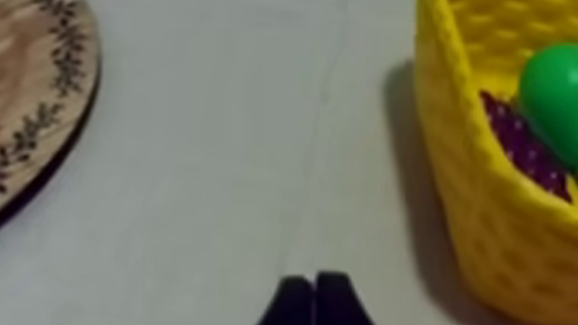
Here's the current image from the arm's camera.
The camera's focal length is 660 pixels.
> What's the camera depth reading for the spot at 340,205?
33.8 centimetres
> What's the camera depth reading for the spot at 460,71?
26.3 centimetres
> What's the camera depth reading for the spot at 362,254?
31.9 centimetres
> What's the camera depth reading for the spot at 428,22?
30.9 centimetres
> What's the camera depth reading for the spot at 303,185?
34.5 centimetres
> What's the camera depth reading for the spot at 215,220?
32.3 centimetres
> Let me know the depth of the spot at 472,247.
28.0 centimetres
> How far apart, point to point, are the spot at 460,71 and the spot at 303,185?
11.4 centimetres
